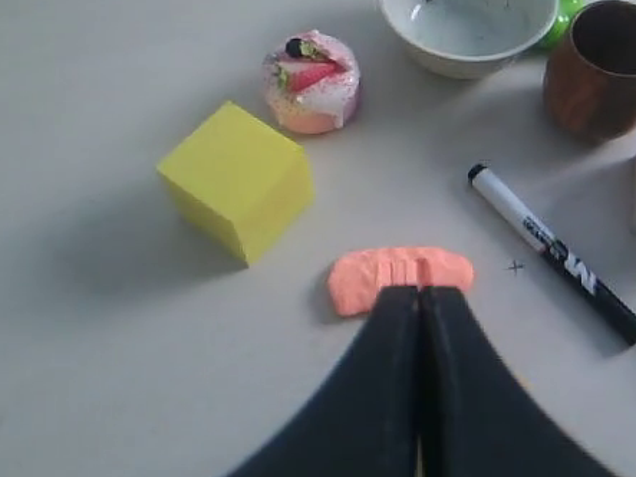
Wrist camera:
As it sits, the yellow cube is 60 millimetres tall.
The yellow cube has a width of 79 millimetres.
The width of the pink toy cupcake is 61 millimetres.
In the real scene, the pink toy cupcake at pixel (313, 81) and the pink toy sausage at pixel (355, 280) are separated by 131 millimetres, point to point.
